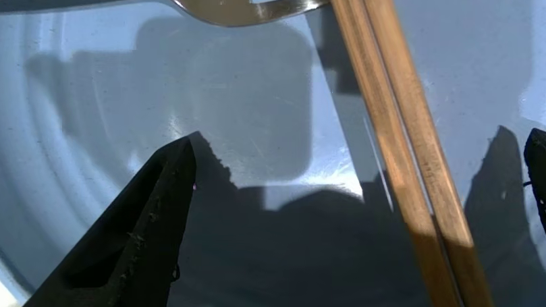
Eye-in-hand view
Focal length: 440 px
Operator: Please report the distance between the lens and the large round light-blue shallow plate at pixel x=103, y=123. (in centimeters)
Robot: 14.0
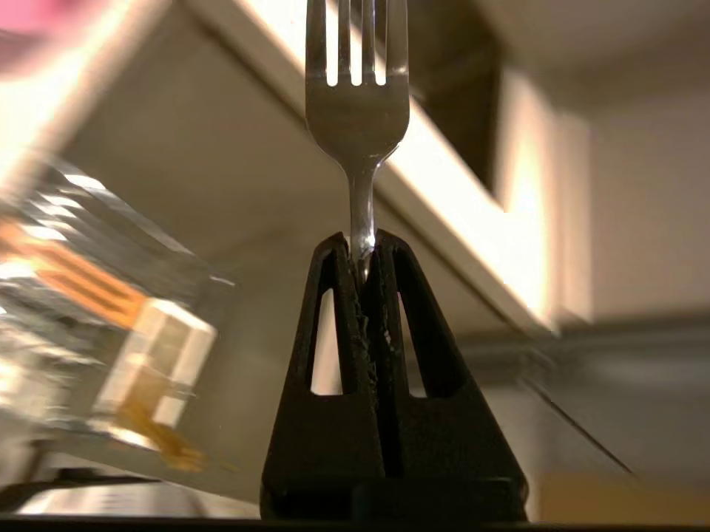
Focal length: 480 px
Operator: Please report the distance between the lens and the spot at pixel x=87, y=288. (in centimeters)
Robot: 52.1
